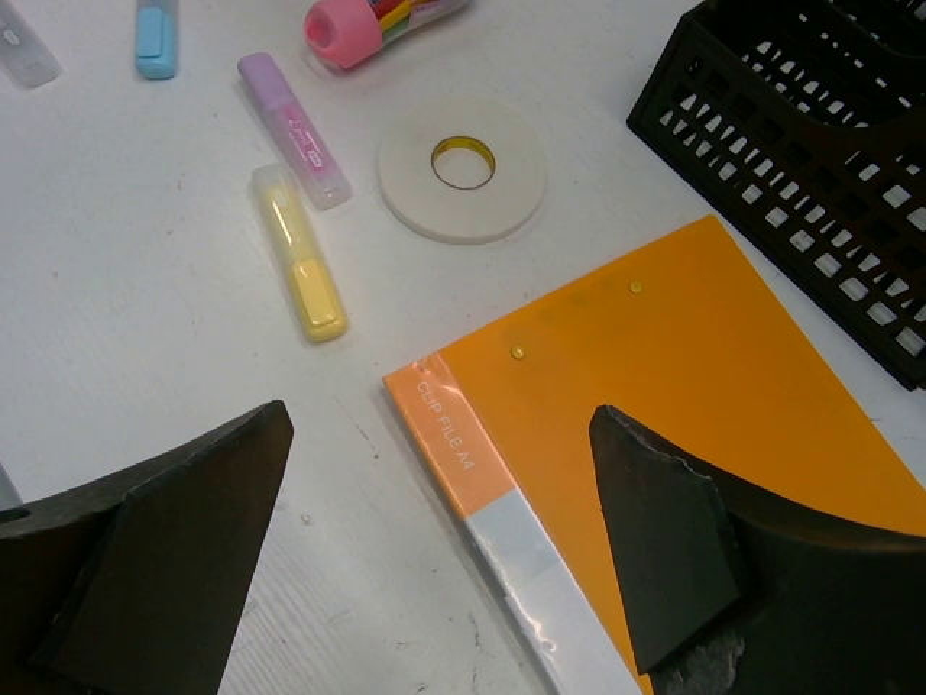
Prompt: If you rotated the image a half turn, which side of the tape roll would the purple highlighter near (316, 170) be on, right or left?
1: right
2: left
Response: 1

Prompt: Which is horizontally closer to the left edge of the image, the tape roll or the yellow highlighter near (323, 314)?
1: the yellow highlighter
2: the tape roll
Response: 1

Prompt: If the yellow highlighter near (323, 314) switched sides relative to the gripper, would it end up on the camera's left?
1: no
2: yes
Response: 1

